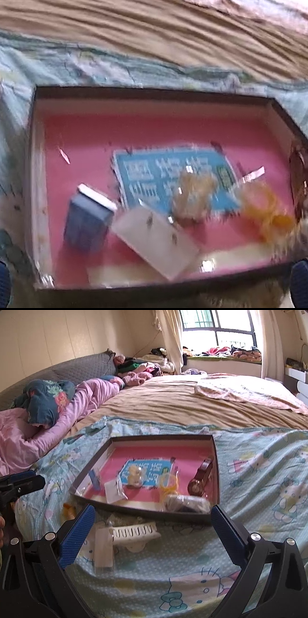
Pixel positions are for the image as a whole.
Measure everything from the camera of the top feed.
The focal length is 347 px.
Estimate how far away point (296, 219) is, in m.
0.32
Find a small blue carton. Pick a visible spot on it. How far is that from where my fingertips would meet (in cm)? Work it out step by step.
Where the fingertips would meet: at (146, 259), depth ≈ 13.1 cm
Small blue carton: at (87, 223), depth ≈ 23.8 cm
Forward = object depth − fingertip depth = 23.8 − 13.1 = 10.7 cm
Right of the fingertips ≈ -4.2 cm
Down from the fingertips ≈ 0.4 cm
Total distance = √(forward² + right² + down²) = √(10.7² + (-4.2)² + 0.4²) = 11.5 cm
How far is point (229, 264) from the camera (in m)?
0.27
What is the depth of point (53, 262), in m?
0.25
